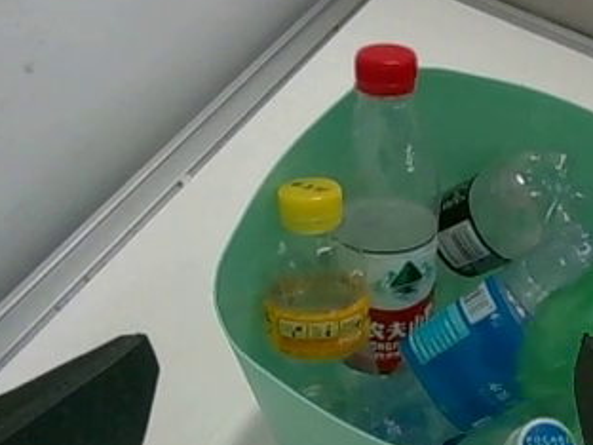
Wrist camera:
### If I put my fingers on the left side of the yellow label at x=301, y=335, from the camera's view, are they between the yellow label at x=301, y=335 and the dark label at x=466, y=251?
no

### With y growing downward, would a filter keeping objects whose y is greater than the y of the yellow label at x=301, y=335 keep the red cap at x=386, y=69?
no

### If this image were a map with north pointing up, which of the yellow label at x=301, y=335 or the dark label at x=466, y=251 would lie further north?
the dark label

### After applying np.flipud to the image, which would appear higher, the dark label at x=466, y=251 or the red cap at x=386, y=69?
the dark label

